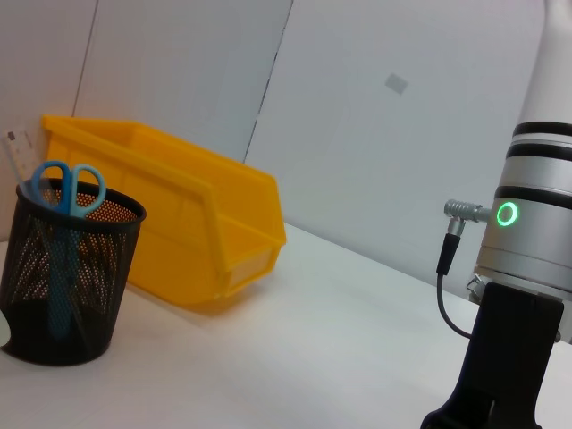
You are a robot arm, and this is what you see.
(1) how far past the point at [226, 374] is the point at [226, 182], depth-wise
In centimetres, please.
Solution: 16.7 cm
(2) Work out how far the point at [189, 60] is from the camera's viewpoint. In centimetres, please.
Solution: 66.9 cm
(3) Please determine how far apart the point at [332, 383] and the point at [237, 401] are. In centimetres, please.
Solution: 9.9 cm
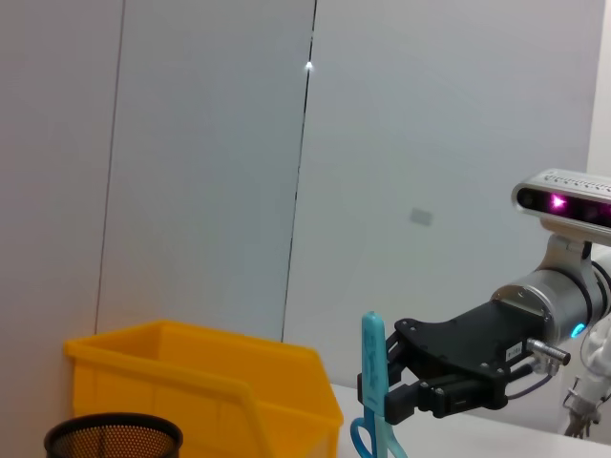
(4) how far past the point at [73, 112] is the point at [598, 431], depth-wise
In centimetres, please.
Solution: 174.0 cm
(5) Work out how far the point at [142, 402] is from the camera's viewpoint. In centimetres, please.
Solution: 48.4 cm
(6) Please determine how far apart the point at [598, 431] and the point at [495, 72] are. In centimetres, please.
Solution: 194.2 cm
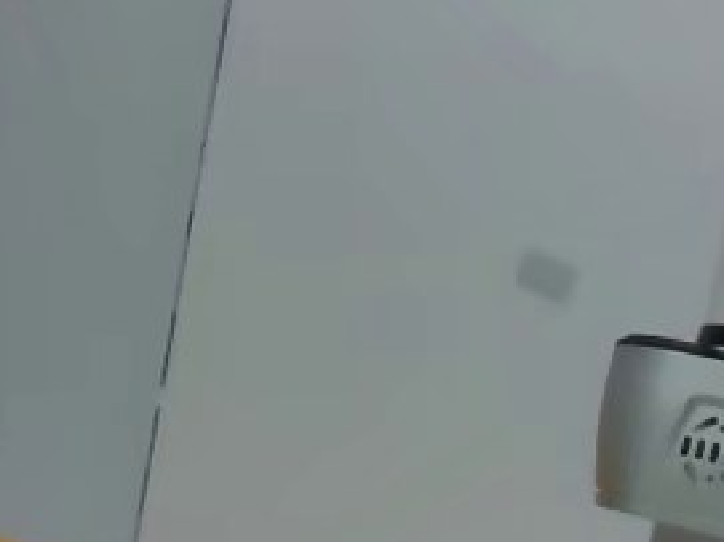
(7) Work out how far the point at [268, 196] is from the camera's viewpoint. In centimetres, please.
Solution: 88.9 cm
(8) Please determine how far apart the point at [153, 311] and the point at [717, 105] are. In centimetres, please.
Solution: 30.5 cm
